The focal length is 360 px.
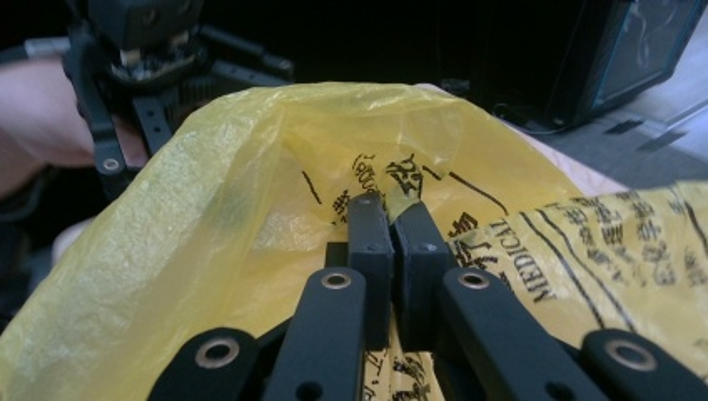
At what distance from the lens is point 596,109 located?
1.426 m

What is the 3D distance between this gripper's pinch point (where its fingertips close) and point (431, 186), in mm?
26

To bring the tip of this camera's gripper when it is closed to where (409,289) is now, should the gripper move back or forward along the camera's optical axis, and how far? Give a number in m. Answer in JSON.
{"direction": "back", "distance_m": 0.033}

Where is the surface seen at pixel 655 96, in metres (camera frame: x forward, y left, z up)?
(1.561, -1.317, 0.458)

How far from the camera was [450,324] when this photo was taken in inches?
2.79

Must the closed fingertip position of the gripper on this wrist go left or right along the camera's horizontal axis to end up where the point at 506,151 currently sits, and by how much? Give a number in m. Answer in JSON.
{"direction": "right", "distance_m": 0.047}

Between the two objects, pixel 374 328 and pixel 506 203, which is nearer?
pixel 374 328

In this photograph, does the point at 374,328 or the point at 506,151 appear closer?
the point at 374,328

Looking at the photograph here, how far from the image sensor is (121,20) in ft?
0.480

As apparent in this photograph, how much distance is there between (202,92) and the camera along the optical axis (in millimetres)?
189

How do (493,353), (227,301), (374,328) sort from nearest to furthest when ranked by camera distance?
1. (493,353)
2. (374,328)
3. (227,301)

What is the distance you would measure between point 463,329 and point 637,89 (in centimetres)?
189.7

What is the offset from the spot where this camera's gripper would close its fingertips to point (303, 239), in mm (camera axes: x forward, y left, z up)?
(27, 28, -6)

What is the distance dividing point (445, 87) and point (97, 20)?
152.7 cm

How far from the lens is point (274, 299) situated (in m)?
0.129

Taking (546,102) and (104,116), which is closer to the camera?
(104,116)

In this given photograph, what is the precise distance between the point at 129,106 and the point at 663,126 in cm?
184.4

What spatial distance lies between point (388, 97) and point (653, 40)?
1766 millimetres

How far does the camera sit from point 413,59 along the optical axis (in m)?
1.382

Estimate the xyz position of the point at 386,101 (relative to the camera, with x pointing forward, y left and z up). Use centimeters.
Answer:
(12.4, -1.2, 3.4)

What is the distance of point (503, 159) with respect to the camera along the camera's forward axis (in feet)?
0.433

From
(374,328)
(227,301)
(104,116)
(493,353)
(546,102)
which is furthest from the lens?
(546,102)

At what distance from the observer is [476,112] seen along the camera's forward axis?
0.132 metres

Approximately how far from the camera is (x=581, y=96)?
1.313 meters

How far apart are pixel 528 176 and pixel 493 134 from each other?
0.071 ft

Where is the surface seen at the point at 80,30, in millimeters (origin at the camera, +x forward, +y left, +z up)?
(165, 125, 78)

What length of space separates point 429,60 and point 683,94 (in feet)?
3.694
